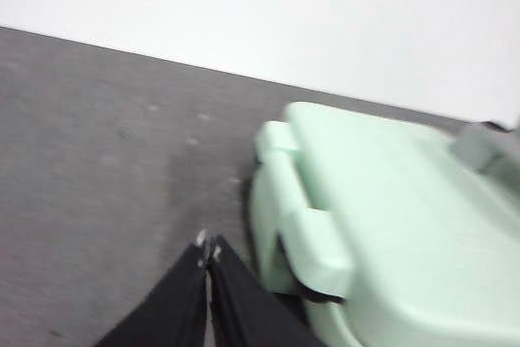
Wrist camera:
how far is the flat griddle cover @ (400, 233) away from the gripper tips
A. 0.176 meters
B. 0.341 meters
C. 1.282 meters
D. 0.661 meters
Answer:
A.
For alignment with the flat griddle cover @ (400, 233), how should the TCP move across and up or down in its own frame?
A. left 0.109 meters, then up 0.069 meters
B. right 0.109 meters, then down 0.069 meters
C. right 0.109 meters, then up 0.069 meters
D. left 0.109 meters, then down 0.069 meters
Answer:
B.
